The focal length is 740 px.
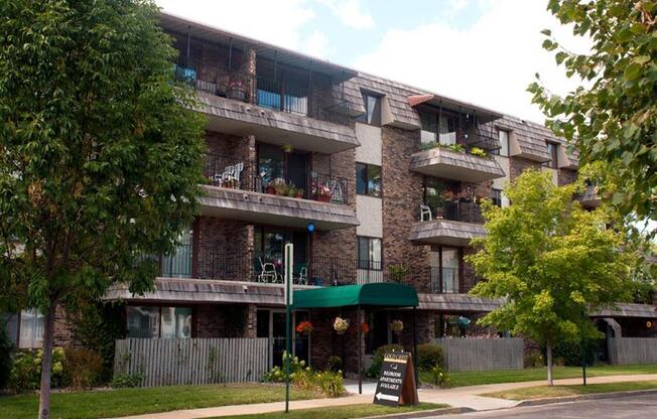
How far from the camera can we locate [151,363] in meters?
21.5

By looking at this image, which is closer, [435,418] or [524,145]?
[435,418]

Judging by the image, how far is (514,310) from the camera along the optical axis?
23391mm

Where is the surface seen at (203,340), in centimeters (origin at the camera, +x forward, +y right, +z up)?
(2272, -387, -406)

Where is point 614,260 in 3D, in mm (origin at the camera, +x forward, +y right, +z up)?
(23219, 9007, -1604)

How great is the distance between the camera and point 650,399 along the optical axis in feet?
71.2

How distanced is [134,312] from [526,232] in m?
12.7

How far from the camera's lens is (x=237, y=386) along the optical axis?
21156mm

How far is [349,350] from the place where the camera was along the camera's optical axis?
28359 mm

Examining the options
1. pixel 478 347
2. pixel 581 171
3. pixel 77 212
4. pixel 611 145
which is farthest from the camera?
pixel 478 347

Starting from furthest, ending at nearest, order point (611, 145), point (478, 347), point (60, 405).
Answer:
point (478, 347), point (60, 405), point (611, 145)

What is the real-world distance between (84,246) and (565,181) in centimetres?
3408

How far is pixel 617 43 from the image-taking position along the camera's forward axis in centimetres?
709

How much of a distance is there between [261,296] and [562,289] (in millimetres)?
9674

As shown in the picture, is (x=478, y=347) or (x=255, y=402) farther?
(x=478, y=347)

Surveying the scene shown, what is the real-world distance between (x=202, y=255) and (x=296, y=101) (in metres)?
7.64

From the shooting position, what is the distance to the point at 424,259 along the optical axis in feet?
106

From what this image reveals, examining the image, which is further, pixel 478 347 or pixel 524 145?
pixel 524 145

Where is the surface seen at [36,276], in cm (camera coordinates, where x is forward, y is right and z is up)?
(1155, -458, -105)

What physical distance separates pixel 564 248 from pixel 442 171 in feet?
36.5

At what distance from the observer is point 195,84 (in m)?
25.8

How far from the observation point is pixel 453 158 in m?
31.6

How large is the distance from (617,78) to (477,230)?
25257 mm
